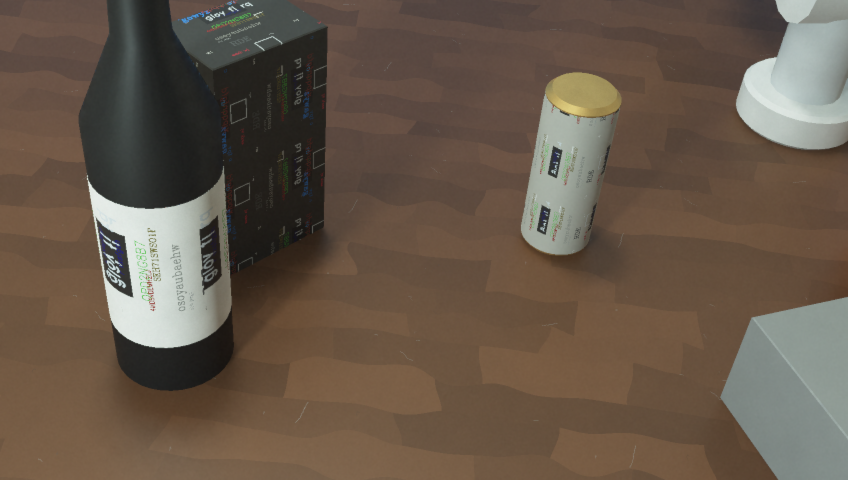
The box @ <265, 118> sits 69.9cm from the camera.
The can @ <569, 162> has a depth from the camera of 74.2cm.
By my estimate, the surface at <791, 86> is 92.7cm from the camera.
The surface at <790, 30> is more remote from the camera than the surface at <592, 295> by 14.0cm.
Of the surface at <141, 363> and the surface at <15, 82>, the one farther from the camera is the surface at <15, 82>.
